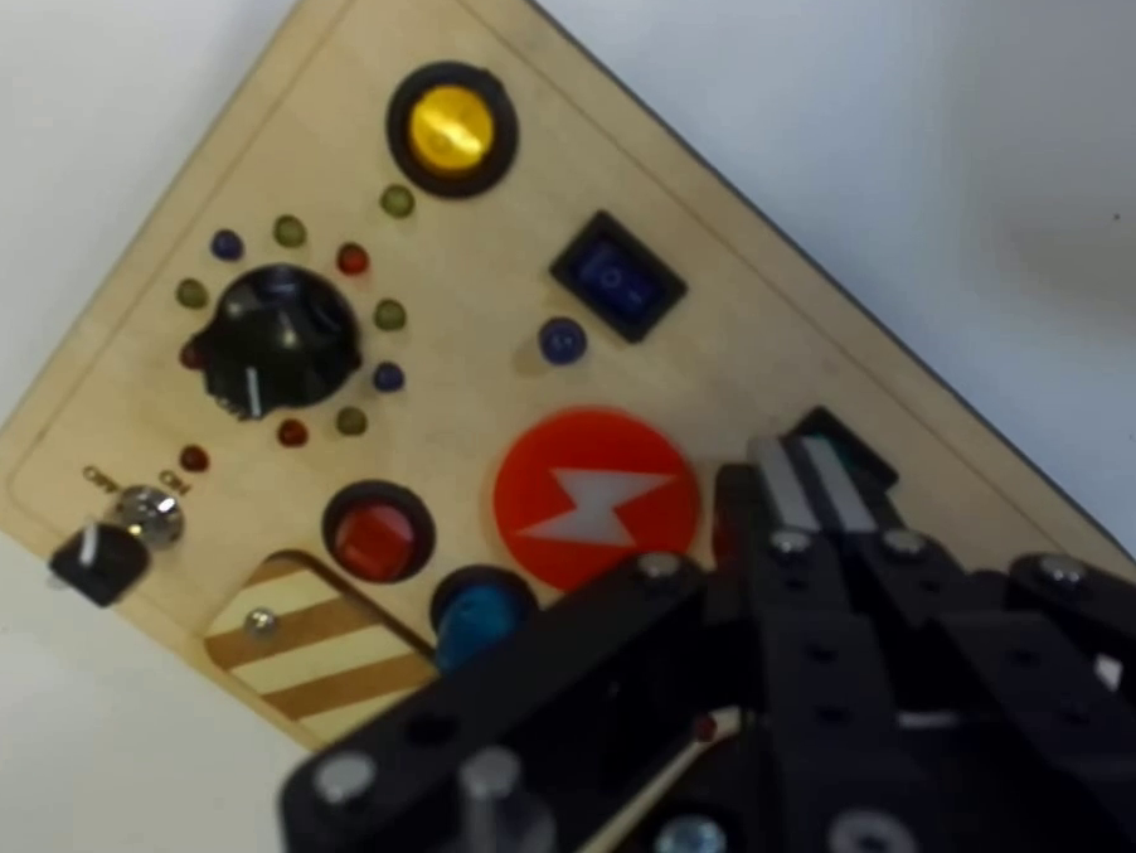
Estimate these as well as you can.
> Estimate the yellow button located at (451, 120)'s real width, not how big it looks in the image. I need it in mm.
15 millimeters.
